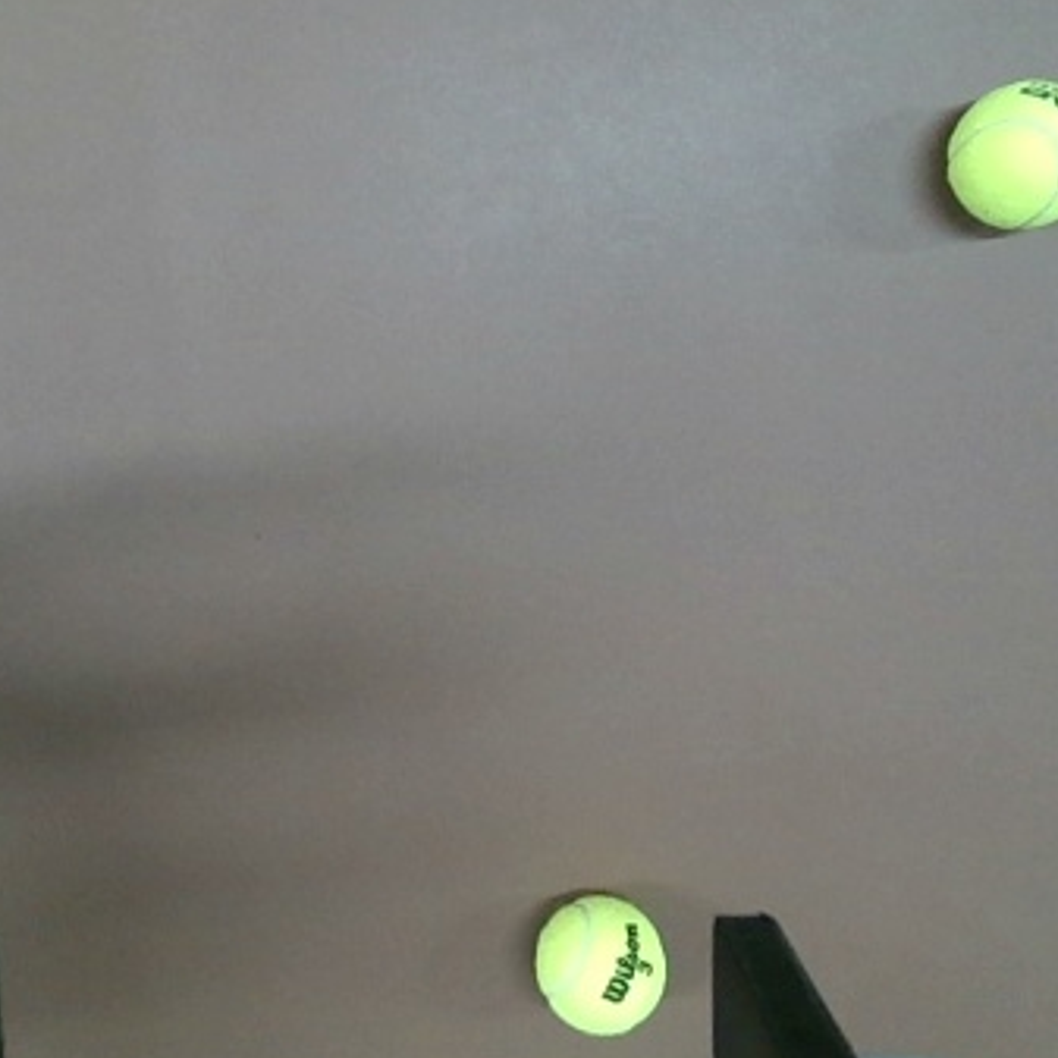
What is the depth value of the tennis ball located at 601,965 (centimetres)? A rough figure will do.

62

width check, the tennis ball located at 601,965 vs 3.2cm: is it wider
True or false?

true

